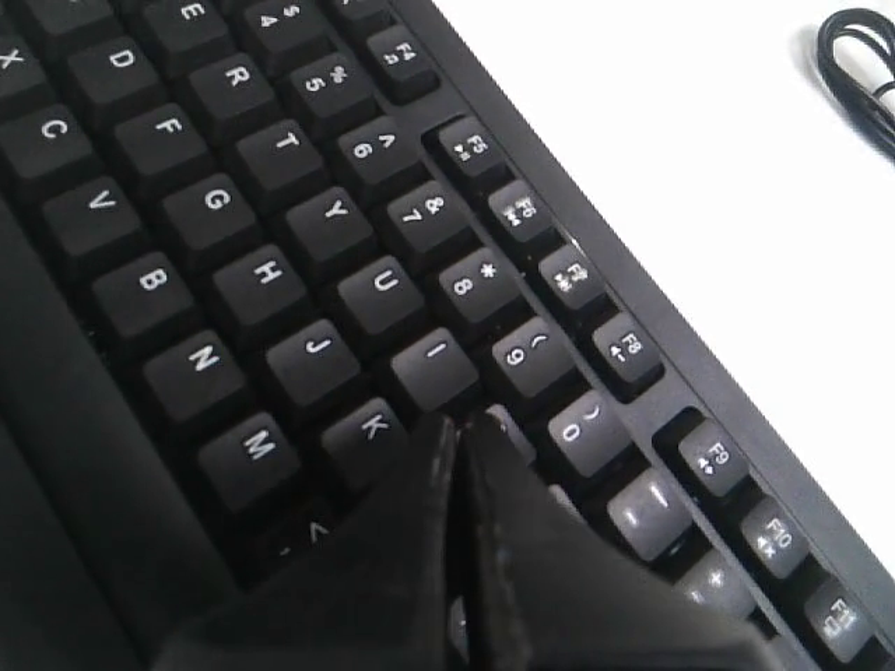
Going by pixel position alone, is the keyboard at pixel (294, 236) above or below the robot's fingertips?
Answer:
The keyboard at pixel (294, 236) appears above the robot's fingertips in the photo.
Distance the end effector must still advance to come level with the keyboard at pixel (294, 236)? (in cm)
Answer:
Close to 3.7 cm.
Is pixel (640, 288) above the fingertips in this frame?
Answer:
Yes.
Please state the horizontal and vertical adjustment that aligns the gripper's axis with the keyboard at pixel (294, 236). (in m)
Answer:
The in-plane displacement from the gripper axis to the keyboard at pixel (294, 236) amounts to 0.032 m to the left and 0.037 m up.
